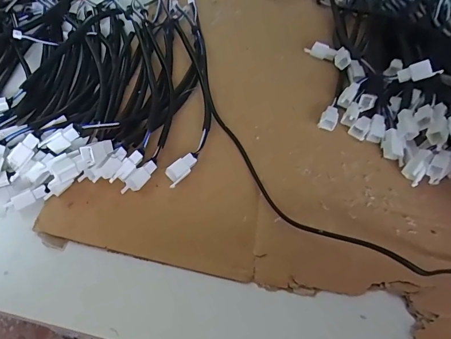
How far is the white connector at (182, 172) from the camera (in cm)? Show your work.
Opposite edges: (169, 179), (196, 155)
True size: about 3.4 cm
Apparent size = sqrt((196 - 169)^2 + (179 - 155)^2) = 36 px
Focal length: about 350 px
Depth = focal length * true size / apparent size = 350 * 3.4 / 36 = 33.1 cm
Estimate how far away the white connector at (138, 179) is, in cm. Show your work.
Opposite edges: (122, 194), (154, 162)
True size: about 4.2 cm
Apparent size = sqrt((154 - 122)^2 + (194 - 162)^2) = 45 px
Depth = focal length * true size / apparent size = 350 * 4.2 / 45 = 32.7 cm
